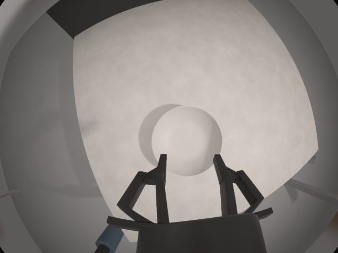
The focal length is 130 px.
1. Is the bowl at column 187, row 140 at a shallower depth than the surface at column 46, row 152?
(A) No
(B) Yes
B
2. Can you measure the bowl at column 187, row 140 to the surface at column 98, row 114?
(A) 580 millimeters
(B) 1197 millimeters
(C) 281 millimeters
C
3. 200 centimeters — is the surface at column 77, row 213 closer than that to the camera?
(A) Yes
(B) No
A
